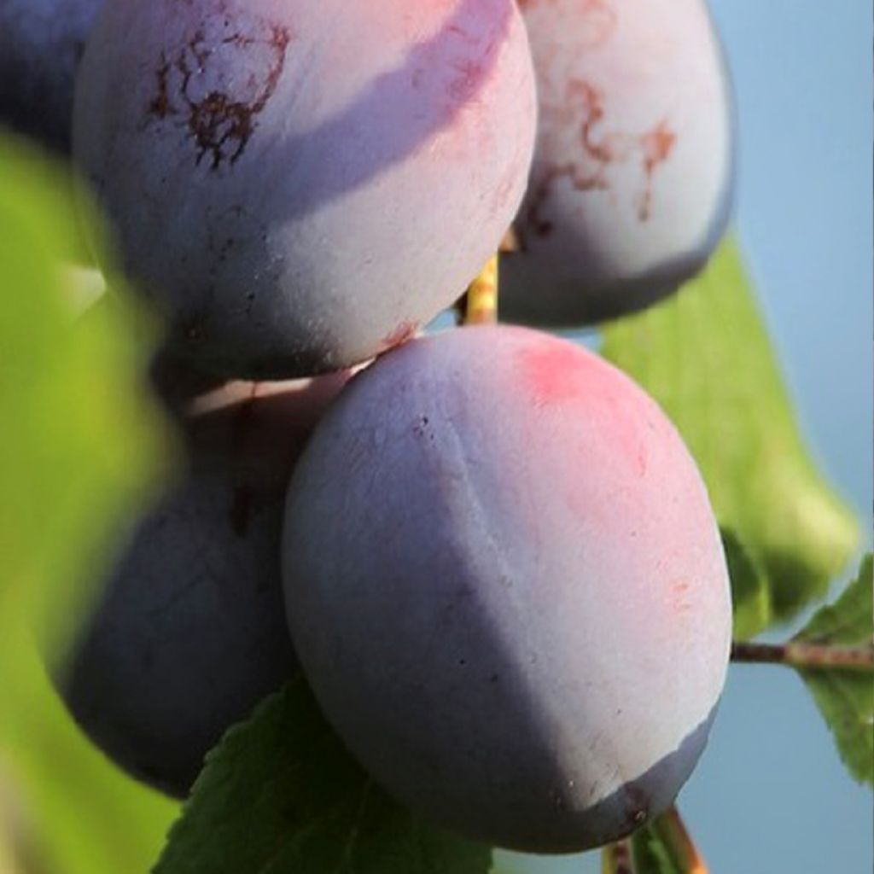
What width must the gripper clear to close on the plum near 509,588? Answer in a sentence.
In reality, the plum near 509,588 is 42 mm wide.
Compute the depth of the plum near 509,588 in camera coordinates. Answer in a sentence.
From the viewpoint of this photo, the plum near 509,588 is 226 mm away.
